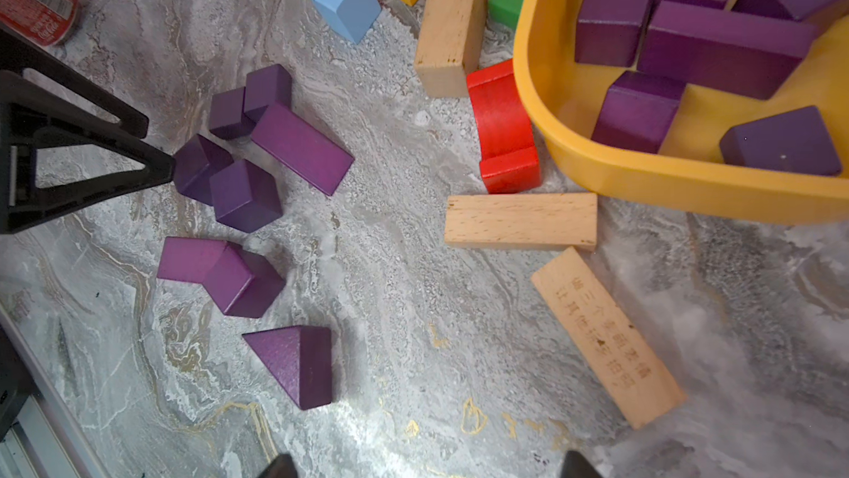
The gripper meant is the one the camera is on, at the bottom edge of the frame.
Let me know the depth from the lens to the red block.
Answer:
Maybe 204 mm.
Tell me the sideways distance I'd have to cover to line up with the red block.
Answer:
About 43 mm right, I think.
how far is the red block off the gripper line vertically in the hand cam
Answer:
Estimate: 58 mm up.
